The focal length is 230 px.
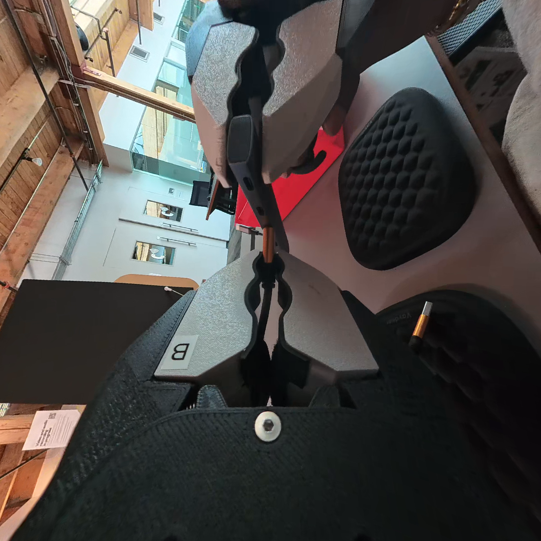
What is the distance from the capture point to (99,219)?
4.676 m

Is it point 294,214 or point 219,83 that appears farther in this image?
point 294,214

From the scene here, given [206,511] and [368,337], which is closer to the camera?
[206,511]

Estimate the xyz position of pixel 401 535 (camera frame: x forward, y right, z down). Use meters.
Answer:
(0.036, 0.021, 0.042)

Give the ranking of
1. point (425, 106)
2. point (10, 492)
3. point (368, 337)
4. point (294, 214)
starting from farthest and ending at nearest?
point (10, 492) → point (294, 214) → point (425, 106) → point (368, 337)

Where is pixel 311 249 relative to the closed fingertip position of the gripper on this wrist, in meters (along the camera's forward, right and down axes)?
(0.241, 0.070, -0.025)

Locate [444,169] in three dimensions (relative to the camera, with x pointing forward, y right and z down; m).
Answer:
(0.178, 0.137, -0.079)

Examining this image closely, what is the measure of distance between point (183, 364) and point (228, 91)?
108 millimetres

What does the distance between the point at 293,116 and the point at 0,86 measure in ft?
16.583

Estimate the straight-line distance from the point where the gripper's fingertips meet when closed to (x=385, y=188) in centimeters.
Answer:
16.2

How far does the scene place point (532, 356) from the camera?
12.6cm

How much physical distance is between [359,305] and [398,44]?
220 millimetres

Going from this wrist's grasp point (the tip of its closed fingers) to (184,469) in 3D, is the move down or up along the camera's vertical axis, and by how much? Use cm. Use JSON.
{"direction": "down", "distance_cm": 4.8}

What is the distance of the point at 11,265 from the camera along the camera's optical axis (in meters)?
3.355

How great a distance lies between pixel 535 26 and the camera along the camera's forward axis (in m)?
0.102

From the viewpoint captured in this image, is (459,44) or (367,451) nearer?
(367,451)

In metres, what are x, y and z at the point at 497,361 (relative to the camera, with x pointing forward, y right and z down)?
(0.128, 0.128, 0.052)

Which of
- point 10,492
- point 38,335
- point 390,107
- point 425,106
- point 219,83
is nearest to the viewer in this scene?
point 219,83

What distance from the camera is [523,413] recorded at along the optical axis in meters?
0.115

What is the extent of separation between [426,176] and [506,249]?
0.263ft

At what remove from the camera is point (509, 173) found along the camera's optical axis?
0.524ft

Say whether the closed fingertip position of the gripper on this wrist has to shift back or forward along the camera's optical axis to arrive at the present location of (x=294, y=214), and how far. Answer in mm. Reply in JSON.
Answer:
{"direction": "forward", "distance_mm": 333}

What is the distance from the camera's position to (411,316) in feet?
0.590

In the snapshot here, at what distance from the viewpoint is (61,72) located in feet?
11.578

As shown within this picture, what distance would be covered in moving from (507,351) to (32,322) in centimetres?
84.4

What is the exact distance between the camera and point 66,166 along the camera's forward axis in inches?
166.06
